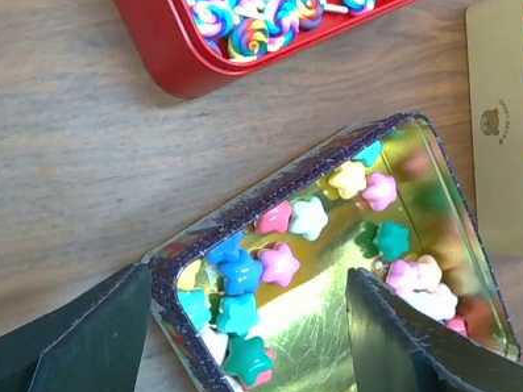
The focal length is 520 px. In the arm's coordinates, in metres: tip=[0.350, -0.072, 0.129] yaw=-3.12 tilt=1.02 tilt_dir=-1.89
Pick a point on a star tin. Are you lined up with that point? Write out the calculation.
Star tin: at (287, 178)
Going straight down, the gripper lands at: (173, 265)
Offset right in the picture ~ 0.063 m
Offset up in the picture ~ 0.041 m
Picture right, in the arm's axes = (cos(yaw), sin(yaw)) = (cos(-3.12), sin(-3.12)) = (-1.000, -0.022)
Picture up, in the arm's axes = (-sin(yaw), cos(yaw)) = (0.022, -1.000)
Move = offset right * picture right + offset up * picture up = 0.063 * (-1.000, -0.022) + 0.041 * (0.022, -1.000) = (-0.062, -0.042) m
Goal = tip + move = (0.350, -0.072) + (-0.062, -0.042) = (0.288, -0.114) m
Length of the move = sqrt((-0.062)**2 + (-0.042)**2) = 0.075 m
Lined up (within 0.02 m)? 0.075 >= 0.02, so no
